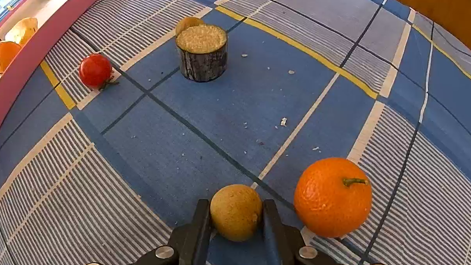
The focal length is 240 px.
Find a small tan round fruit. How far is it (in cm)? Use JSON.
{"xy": [236, 212], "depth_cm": 9.9}
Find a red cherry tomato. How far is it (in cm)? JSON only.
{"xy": [95, 70], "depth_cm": 14.3}
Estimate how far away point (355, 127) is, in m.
0.144
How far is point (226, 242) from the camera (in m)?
0.113
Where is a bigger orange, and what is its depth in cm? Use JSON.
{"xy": [332, 197], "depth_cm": 9.5}
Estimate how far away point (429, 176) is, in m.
0.127
